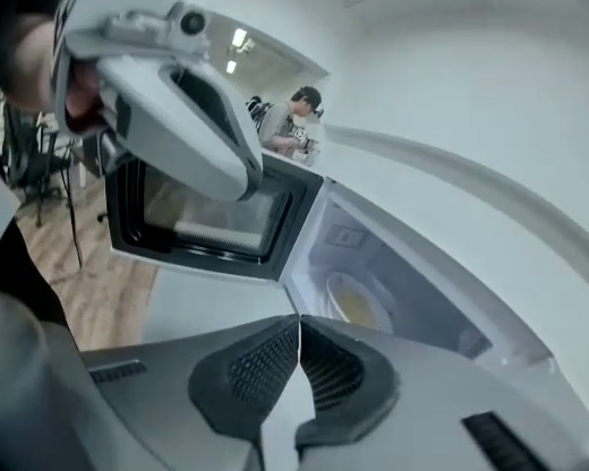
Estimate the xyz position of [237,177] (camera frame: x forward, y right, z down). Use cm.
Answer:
(7.8, -2.7, -2.8)

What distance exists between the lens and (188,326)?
0.747ft

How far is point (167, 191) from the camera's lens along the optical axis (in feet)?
0.779

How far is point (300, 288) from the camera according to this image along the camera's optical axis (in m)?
0.334

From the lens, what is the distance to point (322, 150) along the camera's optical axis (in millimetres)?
2106

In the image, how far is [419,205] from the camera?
1071 mm

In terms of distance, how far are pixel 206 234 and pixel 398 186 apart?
1.425 metres

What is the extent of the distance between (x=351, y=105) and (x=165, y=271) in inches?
83.10

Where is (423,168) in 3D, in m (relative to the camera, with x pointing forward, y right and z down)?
(1.049, 0.964, -0.511)

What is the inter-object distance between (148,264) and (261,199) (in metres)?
0.258

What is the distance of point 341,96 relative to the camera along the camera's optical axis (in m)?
1.675

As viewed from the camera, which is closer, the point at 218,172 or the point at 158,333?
the point at 218,172

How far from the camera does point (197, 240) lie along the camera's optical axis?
0.968ft

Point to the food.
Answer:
(357, 303)

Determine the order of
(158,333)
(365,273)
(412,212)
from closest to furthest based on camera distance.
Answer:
(158,333) → (365,273) → (412,212)

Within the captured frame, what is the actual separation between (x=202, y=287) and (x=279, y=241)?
0.174 m

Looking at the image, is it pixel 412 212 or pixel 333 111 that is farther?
pixel 333 111

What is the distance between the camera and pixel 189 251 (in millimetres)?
291
